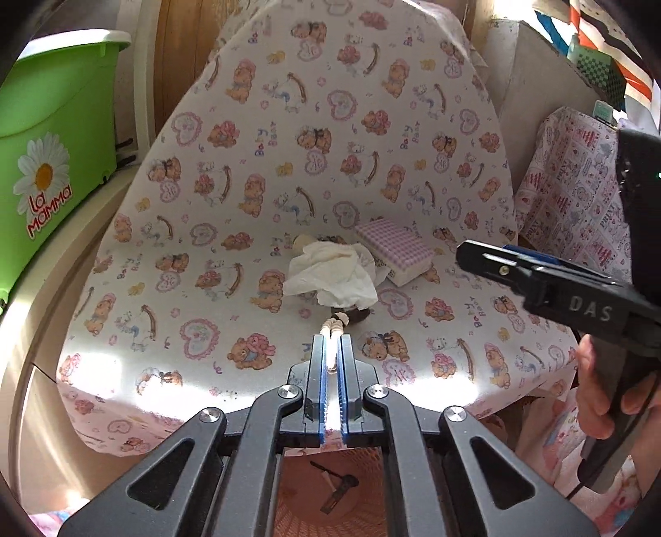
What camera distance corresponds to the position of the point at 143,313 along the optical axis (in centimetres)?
17.2

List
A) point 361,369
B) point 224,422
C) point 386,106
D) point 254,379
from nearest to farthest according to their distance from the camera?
1. point 224,422
2. point 361,369
3. point 254,379
4. point 386,106

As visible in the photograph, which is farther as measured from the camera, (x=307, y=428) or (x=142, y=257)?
(x=142, y=257)

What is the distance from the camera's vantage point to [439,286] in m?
0.25

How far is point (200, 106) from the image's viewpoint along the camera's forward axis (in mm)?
187

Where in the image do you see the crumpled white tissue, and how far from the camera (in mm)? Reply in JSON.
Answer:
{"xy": [333, 275], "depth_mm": 185}

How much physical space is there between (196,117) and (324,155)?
0.478 feet

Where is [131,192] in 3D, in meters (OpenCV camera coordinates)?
(-0.210, -0.089, 0.200)

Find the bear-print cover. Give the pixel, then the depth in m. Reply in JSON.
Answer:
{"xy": [256, 174], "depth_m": 0.255}

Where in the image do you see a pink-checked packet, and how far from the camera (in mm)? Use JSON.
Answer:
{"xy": [393, 248], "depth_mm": 235}

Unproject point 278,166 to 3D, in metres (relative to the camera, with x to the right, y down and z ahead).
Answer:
(-0.055, -0.119, 0.255)

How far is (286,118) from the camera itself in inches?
8.94

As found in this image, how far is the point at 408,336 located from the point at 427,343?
0.058 feet

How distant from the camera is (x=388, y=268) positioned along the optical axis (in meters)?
0.23

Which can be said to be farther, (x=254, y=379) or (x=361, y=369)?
(x=254, y=379)

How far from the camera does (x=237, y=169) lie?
0.810 ft

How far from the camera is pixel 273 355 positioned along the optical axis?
0.17 m

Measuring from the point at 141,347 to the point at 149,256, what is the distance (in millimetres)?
113

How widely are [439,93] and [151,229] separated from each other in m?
0.38

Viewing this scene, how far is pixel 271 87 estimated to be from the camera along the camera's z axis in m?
0.21
